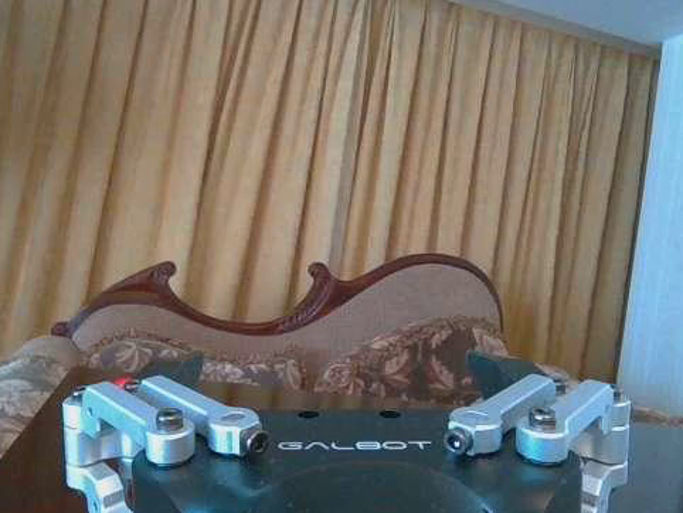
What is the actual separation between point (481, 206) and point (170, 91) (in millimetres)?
1631

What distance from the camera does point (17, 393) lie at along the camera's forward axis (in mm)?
1240

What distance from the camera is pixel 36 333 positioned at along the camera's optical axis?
232.0 centimetres

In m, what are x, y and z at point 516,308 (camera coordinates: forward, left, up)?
(3.021, -0.919, -0.270)

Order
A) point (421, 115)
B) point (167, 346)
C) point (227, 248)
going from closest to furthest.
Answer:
point (167, 346)
point (227, 248)
point (421, 115)

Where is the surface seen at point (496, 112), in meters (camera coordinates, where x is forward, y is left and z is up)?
(2.924, -0.803, 0.750)

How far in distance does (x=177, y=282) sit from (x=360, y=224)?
0.912m

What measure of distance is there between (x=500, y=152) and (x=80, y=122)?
2.047m

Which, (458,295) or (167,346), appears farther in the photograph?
(458,295)

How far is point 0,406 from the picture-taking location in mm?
1140

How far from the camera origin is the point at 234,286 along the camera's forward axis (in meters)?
2.557

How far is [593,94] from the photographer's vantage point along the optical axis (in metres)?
3.104

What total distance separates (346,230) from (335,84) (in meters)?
0.700

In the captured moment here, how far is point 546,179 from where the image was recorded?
303.1 cm

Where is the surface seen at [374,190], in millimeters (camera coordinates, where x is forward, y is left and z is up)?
(2750, -160, 325)

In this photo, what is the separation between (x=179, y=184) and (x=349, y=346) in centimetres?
107.1

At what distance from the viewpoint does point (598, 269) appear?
3.147 meters

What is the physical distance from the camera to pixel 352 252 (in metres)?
2.738

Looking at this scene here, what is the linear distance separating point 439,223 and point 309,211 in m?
0.696

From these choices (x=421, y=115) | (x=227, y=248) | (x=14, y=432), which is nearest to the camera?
(x=14, y=432)

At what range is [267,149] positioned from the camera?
2.573 metres

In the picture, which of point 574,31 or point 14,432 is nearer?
point 14,432

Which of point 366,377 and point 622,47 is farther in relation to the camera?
point 622,47
